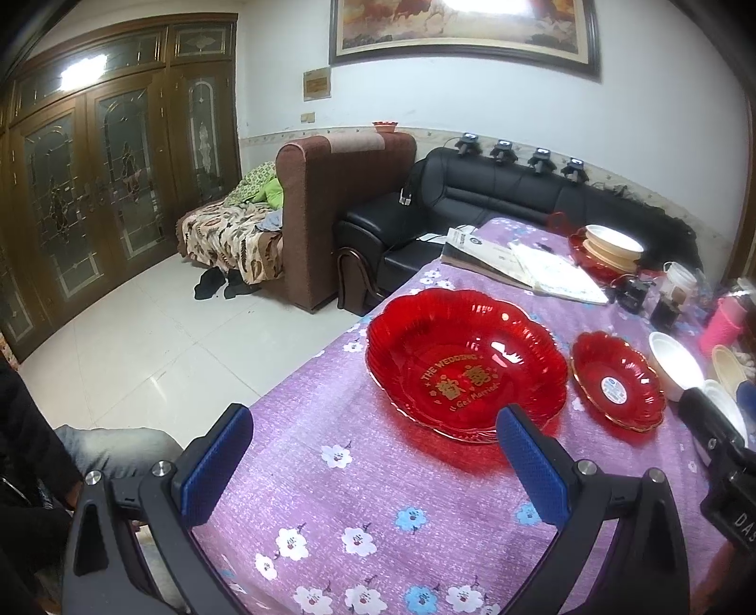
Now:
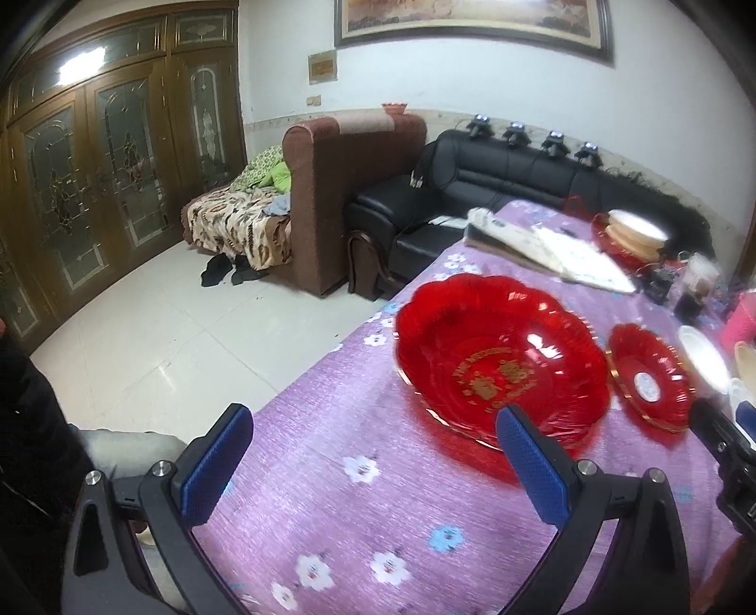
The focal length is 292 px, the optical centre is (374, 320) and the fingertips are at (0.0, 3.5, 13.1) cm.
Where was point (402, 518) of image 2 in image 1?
[372, 500]
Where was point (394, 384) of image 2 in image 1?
[368, 385]
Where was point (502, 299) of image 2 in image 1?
[469, 311]
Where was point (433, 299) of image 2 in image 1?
[404, 311]
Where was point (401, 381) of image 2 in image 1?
[373, 383]
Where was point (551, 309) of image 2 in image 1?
[515, 319]
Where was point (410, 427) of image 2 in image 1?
[381, 422]
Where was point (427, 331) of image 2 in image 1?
[398, 339]
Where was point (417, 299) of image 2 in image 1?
[389, 311]
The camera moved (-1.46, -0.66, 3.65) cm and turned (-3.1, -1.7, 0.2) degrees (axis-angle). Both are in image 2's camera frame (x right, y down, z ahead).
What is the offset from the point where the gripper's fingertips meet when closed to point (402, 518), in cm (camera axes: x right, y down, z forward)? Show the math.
In image 1: (372, 500)
Lens distortion: too large to triangulate
Depth by eye ≈ 15.6 cm
Right of the camera ≈ 1.8 cm
Down from the camera ≈ 12.8 cm
Offset = (right, down, depth) − fingertips = (1.8, 12.8, 15.6) − (0.0, 3.5, 13.1) = (1.8, 9.3, 2.5) cm
Between the fingers? no
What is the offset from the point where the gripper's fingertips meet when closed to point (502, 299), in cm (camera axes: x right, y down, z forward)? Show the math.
In image 1: (469, 311)
Lens distortion: too large to triangulate
Depth by eye ≈ 28.3 cm
Right of the camera ≈ 13.2 cm
Down from the camera ≈ -2.2 cm
Offset = (right, down, depth) − fingertips = (13.2, -2.2, 28.3) − (0.0, 3.5, 13.1) = (13.2, -5.7, 15.2) cm
Between the fingers? no
